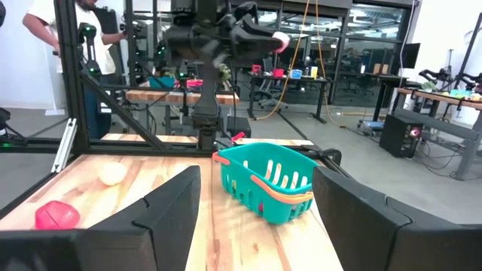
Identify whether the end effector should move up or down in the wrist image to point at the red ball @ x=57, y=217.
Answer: down
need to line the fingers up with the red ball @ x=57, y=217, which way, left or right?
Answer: left
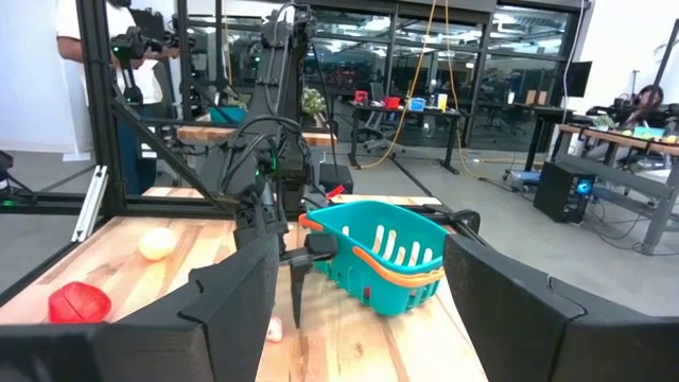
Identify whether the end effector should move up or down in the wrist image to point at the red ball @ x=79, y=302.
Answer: down
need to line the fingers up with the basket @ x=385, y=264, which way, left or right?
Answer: right
